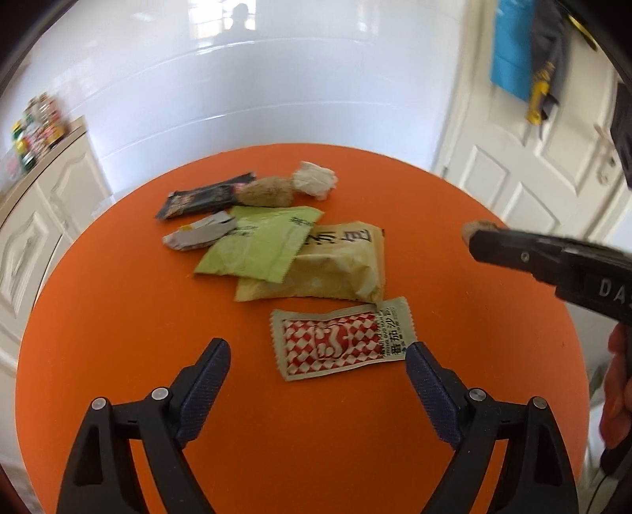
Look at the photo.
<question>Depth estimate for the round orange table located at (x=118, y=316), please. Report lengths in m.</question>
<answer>Estimated at 0.161 m.</answer>
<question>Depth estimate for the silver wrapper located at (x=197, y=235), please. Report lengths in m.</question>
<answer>Estimated at 0.208 m.</answer>
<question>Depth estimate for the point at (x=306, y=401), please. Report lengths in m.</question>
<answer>Estimated at 0.138 m.</answer>
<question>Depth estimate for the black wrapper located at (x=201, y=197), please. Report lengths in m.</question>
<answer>Estimated at 0.243 m.</answer>
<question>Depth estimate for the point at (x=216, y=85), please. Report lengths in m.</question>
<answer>Estimated at 0.680 m.</answer>
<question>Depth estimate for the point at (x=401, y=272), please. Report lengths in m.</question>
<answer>Estimated at 0.202 m.</answer>
